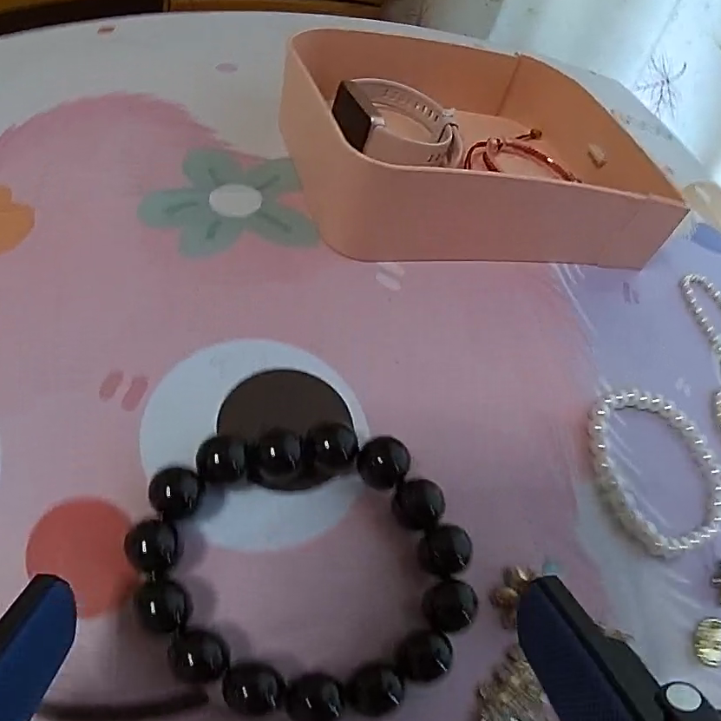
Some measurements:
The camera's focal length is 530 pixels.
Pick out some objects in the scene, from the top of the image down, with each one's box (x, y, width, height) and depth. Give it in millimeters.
- pink plastic box: [279, 29, 409, 239], 184 mm
- pink smart watch: [332, 78, 127, 89], 211 mm

